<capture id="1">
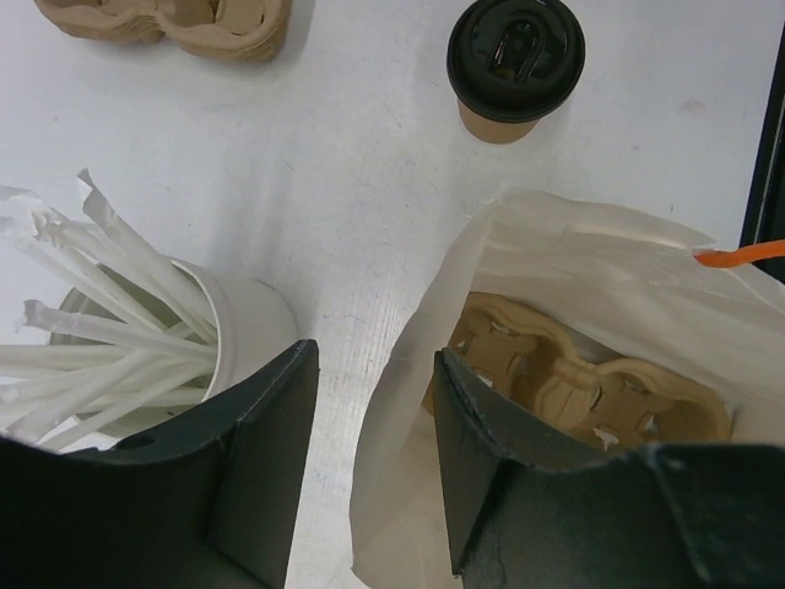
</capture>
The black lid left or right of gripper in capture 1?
right
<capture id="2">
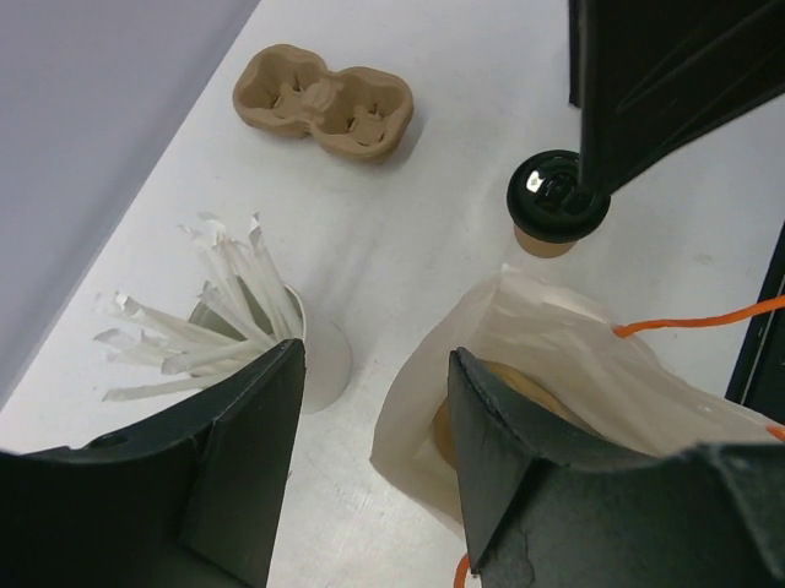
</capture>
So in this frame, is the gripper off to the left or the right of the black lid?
left
